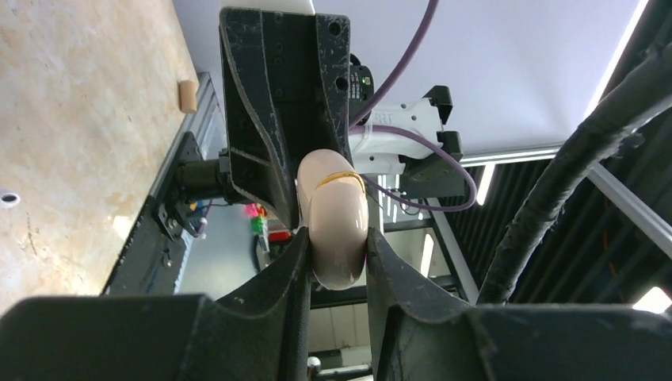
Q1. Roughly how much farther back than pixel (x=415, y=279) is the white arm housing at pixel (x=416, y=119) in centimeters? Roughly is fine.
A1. 31 centimetres

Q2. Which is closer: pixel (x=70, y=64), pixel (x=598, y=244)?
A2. Pixel (x=70, y=64)

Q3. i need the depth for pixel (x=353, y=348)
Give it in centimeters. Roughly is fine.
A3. 477 centimetres

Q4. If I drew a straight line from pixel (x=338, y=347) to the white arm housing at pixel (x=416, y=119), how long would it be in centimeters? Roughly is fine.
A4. 490 centimetres

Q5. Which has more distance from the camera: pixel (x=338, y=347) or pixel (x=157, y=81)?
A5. Pixel (x=338, y=347)

